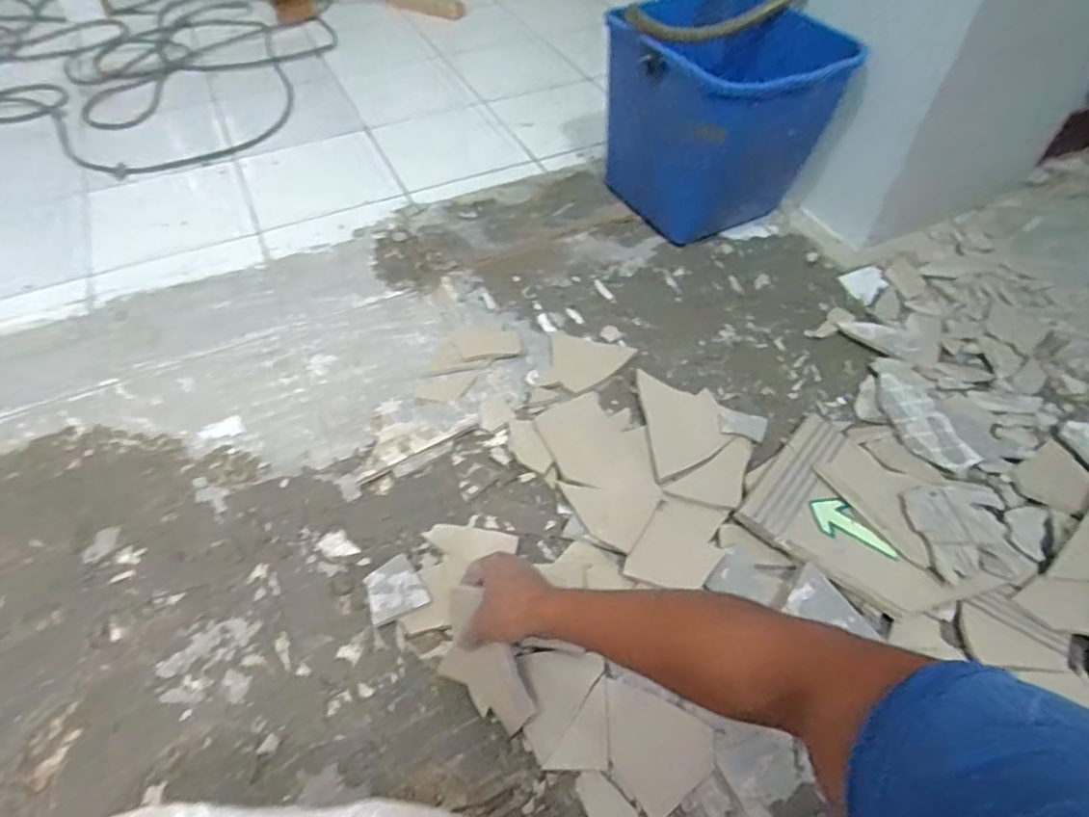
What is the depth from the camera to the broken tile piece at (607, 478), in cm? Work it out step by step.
Edges: (563, 402), (628, 553)
Physical span parallel to the image plane ≈ 22.2 cm
Span in the image = √((628 - 563)² + (553 - 402)²) = 164 px
Focal length ≈ 610 px
Depth = focal length × physical span / span in the image = 610 × 22.2 / 164 = 82.6 cm
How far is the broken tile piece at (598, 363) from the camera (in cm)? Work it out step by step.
Edges: (551, 336), (635, 353)
Physical span parallel to the image plane ≈ 13.8 cm
Span in the image = √((635 - 551)² + (353 - 336)²) = 86 px
Depth = focal length × physical span / span in the image = 610 × 13.8 / 86 = 97.9 cm
